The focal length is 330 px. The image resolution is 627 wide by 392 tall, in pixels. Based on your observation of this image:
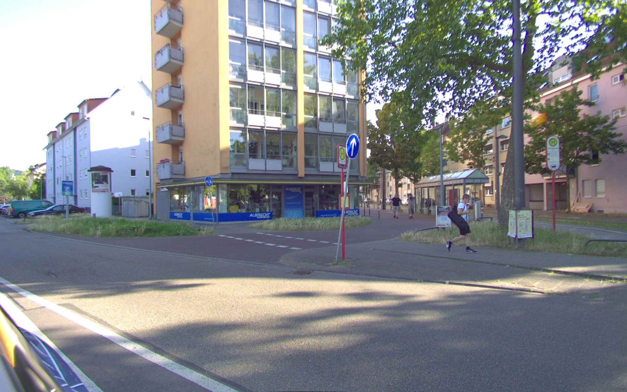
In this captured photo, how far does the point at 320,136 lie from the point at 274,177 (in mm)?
4439

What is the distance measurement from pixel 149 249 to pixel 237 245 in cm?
302

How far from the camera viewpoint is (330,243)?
1225 centimetres

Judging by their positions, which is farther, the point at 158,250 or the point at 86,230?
the point at 86,230

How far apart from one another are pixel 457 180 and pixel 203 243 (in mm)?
16348

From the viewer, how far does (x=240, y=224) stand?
20778 millimetres

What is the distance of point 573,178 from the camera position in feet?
101

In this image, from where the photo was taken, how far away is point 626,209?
2599 cm

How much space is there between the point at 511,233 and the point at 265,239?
30.7ft

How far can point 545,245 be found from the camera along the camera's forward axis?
32.3 feet

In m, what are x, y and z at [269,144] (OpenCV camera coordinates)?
(-2.73, -3.37, 22.64)

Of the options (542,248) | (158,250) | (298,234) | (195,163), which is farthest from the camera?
(195,163)

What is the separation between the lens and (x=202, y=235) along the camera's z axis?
15.2 meters

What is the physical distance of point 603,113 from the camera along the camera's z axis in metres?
27.7

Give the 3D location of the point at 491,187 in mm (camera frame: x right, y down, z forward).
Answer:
(22031, -821, 39143)

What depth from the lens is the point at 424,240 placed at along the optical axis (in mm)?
12260

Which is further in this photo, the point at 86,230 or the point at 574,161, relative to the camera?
the point at 574,161

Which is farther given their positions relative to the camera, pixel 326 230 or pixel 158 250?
pixel 326 230

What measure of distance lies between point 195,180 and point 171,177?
194cm

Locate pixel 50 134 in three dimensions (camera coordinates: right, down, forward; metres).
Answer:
(-50.07, -11.37, 63.18)

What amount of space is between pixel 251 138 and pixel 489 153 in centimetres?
3747

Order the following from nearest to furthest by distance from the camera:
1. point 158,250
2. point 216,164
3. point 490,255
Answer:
point 490,255 → point 158,250 → point 216,164

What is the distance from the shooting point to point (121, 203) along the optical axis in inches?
1326
